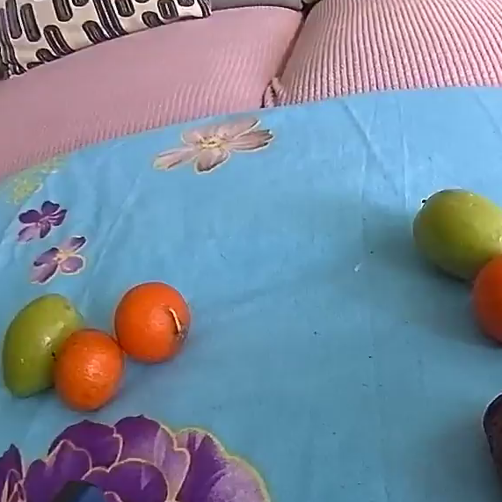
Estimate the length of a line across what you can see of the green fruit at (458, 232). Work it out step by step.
Actual span: about 4.1 cm
Edges: (423, 255), (499, 207)
Span in the image = sqrt((499 - 423)^2 + (255 - 207)^2) = 90 px
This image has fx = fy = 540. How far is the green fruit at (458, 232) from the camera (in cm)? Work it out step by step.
Distance = focal length * actual span / span in the image = 540 * 4.1 / 90 = 24.6 cm
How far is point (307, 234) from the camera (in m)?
0.28
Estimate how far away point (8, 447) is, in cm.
20.9
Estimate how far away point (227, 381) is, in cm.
22.2
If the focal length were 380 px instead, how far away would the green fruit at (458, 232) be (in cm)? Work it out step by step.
Distance = focal length * actual span / span in the image = 380 * 4.1 / 90 = 17.3 cm
